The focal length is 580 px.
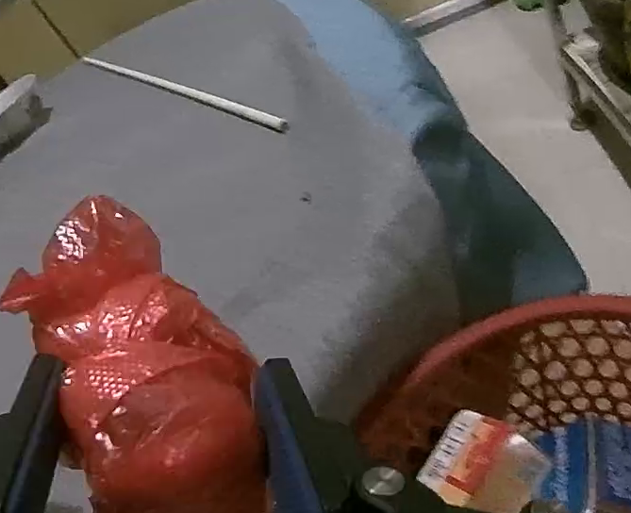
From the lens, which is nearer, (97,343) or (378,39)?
(97,343)

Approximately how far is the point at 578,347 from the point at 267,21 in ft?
1.444

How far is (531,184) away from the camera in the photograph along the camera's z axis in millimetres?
1082

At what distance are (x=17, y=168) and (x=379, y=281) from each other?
53.3 cm

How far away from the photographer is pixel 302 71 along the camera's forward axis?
1.425 feet

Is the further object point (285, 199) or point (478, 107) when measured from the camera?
point (478, 107)

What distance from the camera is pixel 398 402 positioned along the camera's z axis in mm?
289

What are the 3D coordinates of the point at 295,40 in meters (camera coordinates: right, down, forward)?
(-0.011, -0.187, 0.483)

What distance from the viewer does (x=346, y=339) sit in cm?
26.5

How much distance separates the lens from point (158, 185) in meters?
0.435

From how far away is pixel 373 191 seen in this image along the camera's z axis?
0.306 m

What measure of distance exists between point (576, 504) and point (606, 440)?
42 millimetres

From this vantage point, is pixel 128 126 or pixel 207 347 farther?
pixel 128 126

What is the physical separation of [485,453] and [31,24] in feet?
5.345

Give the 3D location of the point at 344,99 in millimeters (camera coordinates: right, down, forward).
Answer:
(22, -101, 369)

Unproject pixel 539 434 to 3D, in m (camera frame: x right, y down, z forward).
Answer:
(0.147, 0.110, 0.334)

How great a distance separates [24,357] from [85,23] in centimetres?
144.0

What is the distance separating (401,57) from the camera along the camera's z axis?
40.7cm

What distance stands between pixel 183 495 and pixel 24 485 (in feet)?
0.094

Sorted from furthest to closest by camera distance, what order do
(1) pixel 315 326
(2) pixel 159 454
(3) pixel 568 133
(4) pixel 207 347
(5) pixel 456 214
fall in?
(3) pixel 568 133
(5) pixel 456 214
(1) pixel 315 326
(4) pixel 207 347
(2) pixel 159 454

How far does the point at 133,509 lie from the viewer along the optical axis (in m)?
0.091

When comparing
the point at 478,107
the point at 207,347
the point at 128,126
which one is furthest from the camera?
the point at 478,107

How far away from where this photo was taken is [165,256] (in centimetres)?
36.8
